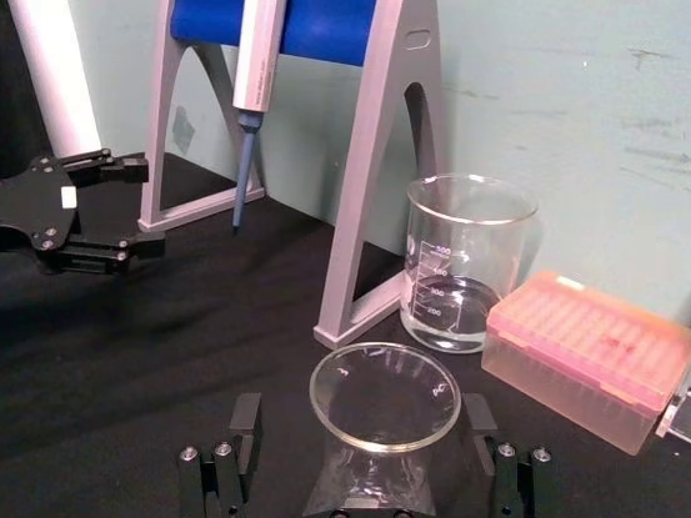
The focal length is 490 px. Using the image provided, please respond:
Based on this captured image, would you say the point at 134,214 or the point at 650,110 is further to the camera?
the point at 134,214

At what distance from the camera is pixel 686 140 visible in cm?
31.1

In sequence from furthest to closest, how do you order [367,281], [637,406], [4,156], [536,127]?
1. [4,156]
2. [367,281]
3. [536,127]
4. [637,406]

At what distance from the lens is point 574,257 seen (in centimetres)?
38.9

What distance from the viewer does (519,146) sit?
38.9cm

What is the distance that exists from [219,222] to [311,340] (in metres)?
0.242

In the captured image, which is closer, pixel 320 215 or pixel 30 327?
pixel 30 327

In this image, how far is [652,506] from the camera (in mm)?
277

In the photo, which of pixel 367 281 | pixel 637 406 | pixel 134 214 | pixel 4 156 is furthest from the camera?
pixel 4 156

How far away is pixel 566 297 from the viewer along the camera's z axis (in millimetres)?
363

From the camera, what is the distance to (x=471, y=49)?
0.388 m

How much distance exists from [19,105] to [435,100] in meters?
0.848

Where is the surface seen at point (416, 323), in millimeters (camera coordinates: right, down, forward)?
(56, 51, 388)

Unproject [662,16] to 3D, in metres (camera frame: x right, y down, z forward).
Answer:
(0.193, -0.148, 0.297)

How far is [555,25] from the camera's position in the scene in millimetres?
340

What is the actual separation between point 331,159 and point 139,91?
44.3cm

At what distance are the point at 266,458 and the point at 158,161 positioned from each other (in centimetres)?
35.2

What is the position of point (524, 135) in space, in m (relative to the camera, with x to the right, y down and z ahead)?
(0.139, -0.097, 0.383)

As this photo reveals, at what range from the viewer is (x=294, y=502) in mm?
272

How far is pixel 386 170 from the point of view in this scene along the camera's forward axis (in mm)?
495

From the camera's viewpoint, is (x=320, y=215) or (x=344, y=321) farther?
(x=320, y=215)

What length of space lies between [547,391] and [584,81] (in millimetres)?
215

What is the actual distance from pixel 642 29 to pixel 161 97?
0.420m
